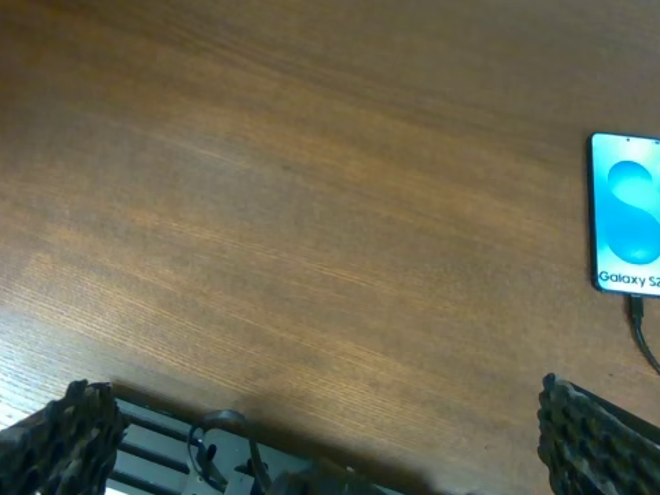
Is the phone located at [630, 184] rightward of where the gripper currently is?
yes
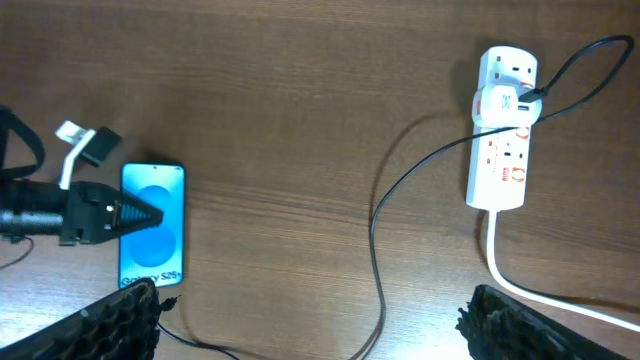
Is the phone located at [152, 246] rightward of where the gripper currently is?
no
